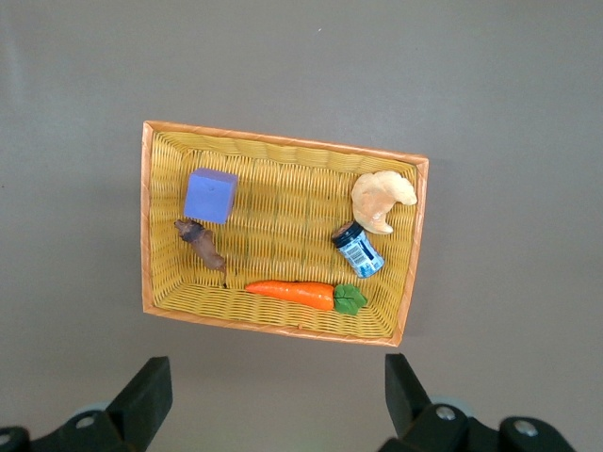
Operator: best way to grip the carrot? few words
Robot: across the middle of the orange body, gently
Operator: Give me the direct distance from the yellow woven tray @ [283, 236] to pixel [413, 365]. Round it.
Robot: 12 in
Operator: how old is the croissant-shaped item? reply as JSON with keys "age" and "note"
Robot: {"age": null, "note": "can't tell from the photo"}
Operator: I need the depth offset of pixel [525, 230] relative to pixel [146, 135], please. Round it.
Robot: 3 in
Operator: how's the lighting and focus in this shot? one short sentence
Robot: Lighting is soft and even, and the basket contents are reasonably sharp.
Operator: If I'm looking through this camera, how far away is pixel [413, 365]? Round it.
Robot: 24 in
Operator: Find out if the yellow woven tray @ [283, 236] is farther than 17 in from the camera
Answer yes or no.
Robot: yes
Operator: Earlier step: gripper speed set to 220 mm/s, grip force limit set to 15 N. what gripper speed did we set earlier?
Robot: 220 mm/s
